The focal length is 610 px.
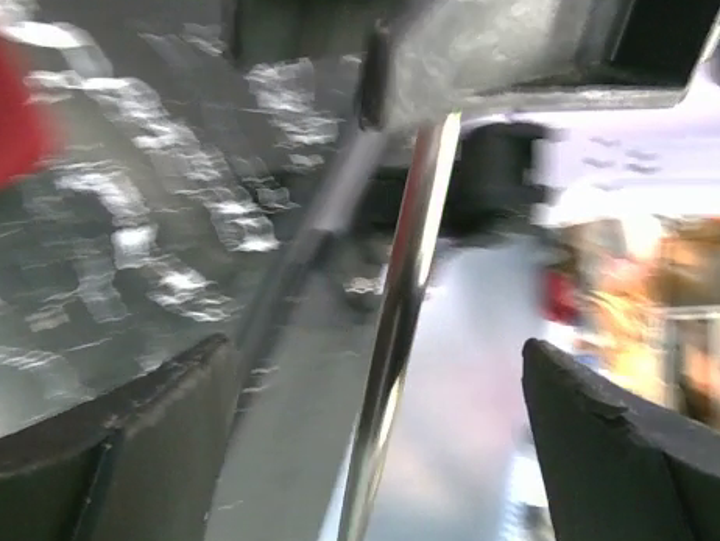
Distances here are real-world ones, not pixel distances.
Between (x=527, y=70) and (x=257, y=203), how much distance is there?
1.044ft

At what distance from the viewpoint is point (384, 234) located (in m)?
0.514

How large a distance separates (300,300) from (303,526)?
15.5 centimetres

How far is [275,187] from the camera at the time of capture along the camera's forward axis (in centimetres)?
42.9

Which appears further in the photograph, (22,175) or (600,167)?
(600,167)

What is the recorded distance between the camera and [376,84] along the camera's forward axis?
0.087 meters

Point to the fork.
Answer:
[395,342]

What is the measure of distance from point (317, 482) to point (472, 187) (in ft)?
0.784

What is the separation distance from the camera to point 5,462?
70 mm

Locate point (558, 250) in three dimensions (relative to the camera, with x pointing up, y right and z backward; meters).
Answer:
(0.030, 0.296, -0.891)

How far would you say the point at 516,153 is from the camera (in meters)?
0.435

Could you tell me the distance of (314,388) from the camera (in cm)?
43.9

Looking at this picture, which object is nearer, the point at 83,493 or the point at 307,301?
the point at 83,493

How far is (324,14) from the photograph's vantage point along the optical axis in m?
0.095

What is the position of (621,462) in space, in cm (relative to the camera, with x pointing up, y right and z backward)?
(-2.8, 3.9, -8.8)

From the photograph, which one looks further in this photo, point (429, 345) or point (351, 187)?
point (429, 345)

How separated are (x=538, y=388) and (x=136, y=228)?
0.258 m

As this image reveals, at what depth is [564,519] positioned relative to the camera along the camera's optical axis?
0.115m
